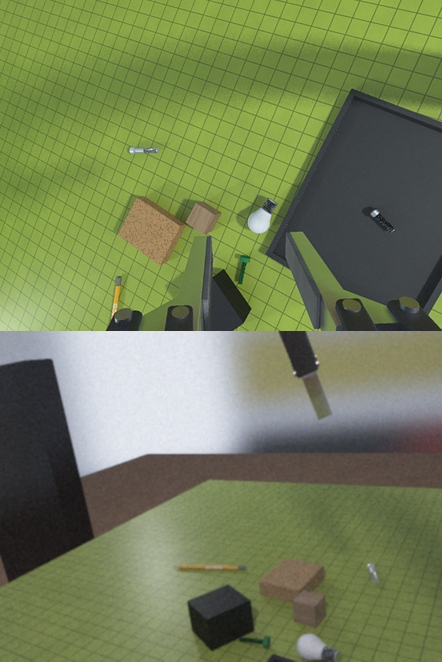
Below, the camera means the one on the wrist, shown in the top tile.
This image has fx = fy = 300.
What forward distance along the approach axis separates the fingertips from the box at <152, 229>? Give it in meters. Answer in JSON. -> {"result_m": 0.301}
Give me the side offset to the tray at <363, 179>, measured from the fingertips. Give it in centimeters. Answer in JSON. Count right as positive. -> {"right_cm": 17.2}
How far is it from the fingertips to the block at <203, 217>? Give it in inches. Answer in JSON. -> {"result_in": 11.7}
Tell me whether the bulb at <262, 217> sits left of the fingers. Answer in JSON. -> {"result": false}
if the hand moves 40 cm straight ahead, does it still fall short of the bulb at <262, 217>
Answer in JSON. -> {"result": false}
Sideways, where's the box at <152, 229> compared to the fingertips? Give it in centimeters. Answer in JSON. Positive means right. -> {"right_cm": -11.4}
